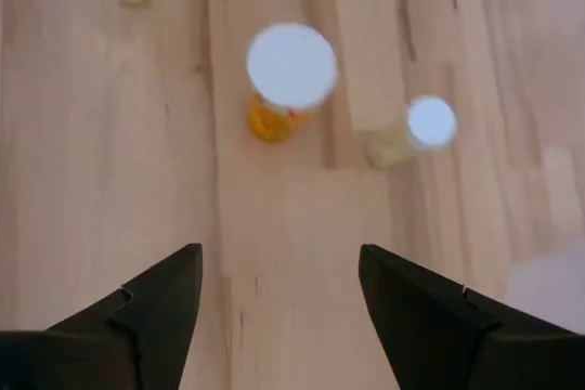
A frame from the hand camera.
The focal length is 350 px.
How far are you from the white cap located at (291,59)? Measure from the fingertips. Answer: About 107 millimeters.
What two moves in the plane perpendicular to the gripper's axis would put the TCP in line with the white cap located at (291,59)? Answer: 8 millimeters to the right, 59 millimeters up.
